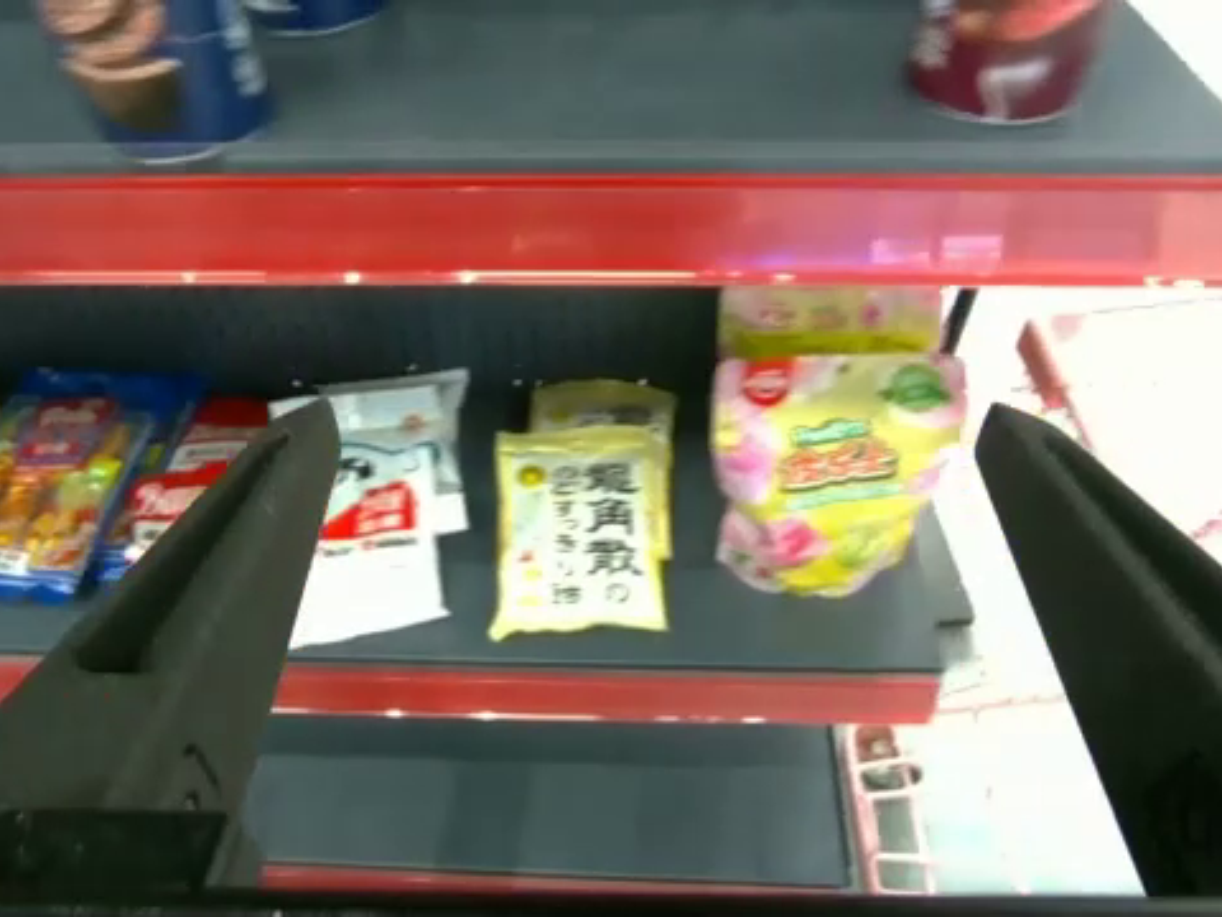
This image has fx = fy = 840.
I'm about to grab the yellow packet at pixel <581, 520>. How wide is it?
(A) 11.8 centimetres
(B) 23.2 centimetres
(A)
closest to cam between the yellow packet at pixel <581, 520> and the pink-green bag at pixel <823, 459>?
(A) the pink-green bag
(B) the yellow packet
(A)
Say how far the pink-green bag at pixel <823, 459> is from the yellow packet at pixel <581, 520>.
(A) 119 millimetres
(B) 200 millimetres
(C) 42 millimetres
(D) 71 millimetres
(B)
